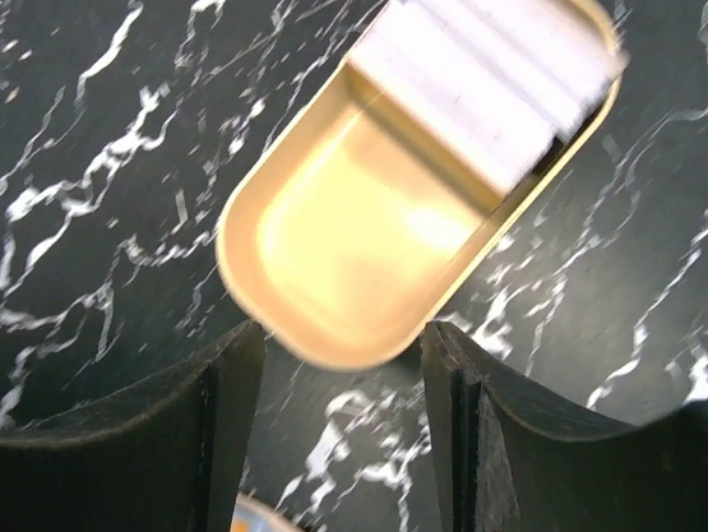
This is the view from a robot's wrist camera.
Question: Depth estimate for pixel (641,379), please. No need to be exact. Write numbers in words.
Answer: Twenty-three centimetres

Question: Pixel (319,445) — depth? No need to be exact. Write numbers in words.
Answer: Twenty-six centimetres

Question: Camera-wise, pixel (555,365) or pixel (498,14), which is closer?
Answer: Pixel (498,14)

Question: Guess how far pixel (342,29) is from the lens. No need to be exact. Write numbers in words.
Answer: Twenty-six centimetres

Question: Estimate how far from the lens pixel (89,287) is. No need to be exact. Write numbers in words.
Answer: Twenty-eight centimetres

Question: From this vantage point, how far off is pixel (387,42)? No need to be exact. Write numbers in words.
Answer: Twenty centimetres

